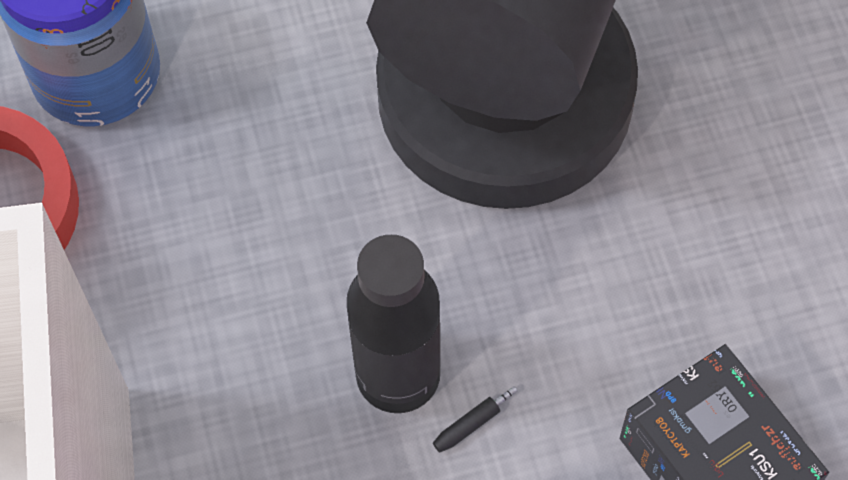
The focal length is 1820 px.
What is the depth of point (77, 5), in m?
0.900
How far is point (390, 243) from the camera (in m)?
0.814
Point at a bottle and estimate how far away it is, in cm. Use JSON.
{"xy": [394, 325], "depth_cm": 82.9}
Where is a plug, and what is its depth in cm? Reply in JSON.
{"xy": [471, 421], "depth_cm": 91.4}
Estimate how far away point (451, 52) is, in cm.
86.0
